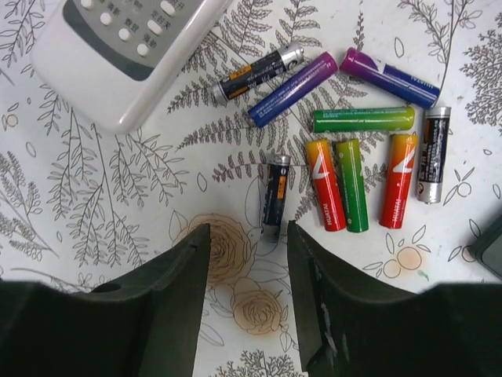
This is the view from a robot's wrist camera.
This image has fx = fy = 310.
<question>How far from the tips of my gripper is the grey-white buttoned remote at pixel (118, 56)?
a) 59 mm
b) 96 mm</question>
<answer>b) 96 mm</answer>
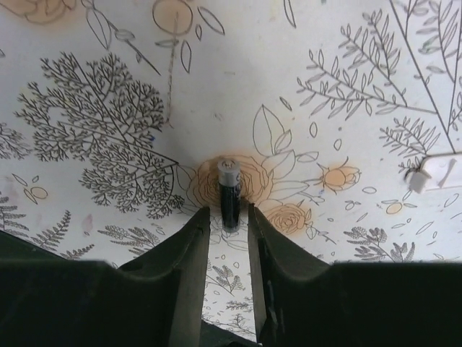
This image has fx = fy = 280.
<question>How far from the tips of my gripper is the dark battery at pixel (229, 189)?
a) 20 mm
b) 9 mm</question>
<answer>a) 20 mm</answer>
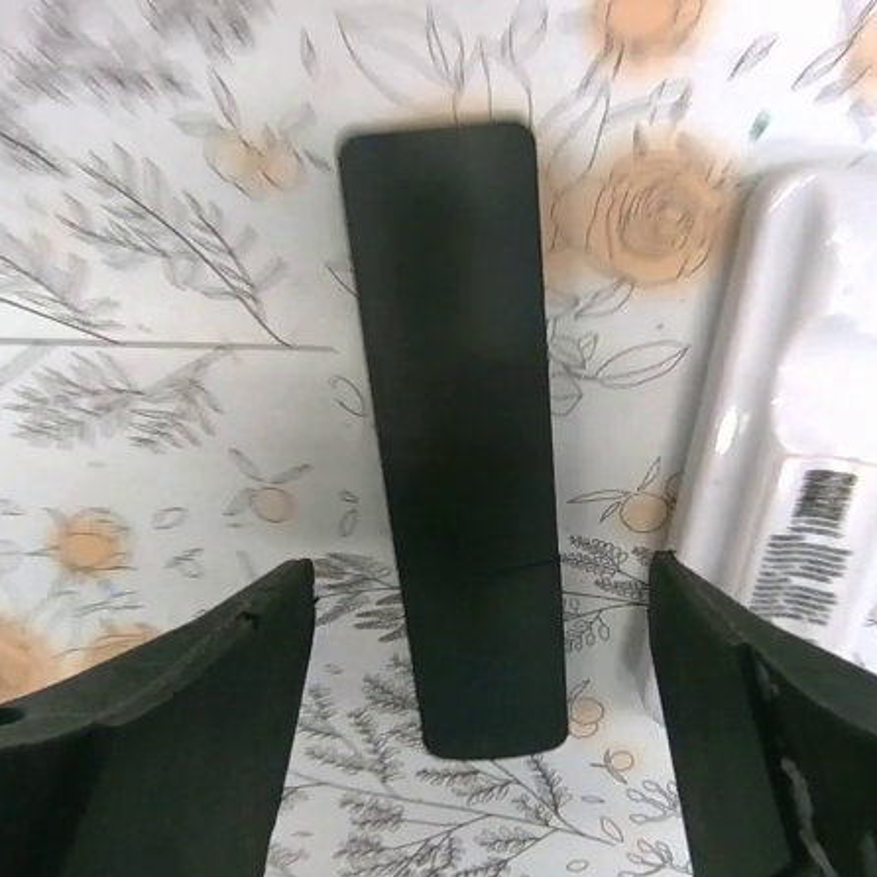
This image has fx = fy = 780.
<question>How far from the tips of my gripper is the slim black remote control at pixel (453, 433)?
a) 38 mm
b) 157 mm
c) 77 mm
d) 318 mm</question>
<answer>a) 38 mm</answer>
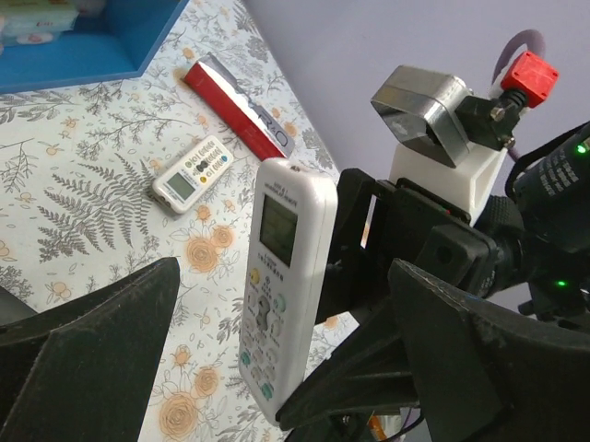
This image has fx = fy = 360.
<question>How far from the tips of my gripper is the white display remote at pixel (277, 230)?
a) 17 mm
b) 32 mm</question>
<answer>a) 17 mm</answer>
